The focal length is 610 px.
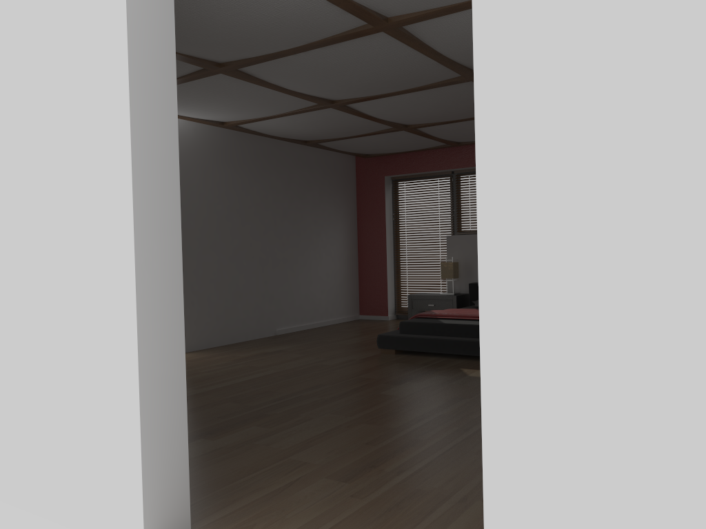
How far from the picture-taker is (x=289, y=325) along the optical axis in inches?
308

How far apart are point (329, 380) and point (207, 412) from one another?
1.15m

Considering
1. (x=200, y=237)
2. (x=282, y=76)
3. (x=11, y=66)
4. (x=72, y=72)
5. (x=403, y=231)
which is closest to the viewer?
(x=72, y=72)

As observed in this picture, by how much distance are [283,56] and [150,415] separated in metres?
2.87

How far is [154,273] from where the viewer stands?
6.85 ft

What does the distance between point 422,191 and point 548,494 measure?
301 inches

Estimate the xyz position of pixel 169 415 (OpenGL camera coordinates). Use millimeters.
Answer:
(-640, -526, -2136)

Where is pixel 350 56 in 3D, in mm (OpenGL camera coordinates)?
(-17, 1426, -4194)

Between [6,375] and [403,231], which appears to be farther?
[403,231]

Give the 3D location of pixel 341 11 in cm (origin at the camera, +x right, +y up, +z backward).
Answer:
(-6, 144, -347)

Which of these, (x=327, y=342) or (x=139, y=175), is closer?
(x=139, y=175)

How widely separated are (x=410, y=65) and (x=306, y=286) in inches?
166

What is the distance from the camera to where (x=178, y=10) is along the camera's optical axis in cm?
329

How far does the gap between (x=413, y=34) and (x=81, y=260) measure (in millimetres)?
2619

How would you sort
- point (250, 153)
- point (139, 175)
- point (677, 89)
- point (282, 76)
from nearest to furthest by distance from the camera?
point (677, 89) → point (139, 175) → point (282, 76) → point (250, 153)

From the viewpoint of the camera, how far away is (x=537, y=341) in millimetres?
1290

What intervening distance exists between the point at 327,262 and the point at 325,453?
557 cm

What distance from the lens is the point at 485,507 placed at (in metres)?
1.37

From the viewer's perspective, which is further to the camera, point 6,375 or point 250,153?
point 250,153

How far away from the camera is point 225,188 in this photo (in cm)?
692

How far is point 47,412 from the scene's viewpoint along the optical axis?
2342mm

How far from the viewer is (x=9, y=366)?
249cm

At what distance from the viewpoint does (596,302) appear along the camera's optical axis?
1221 mm
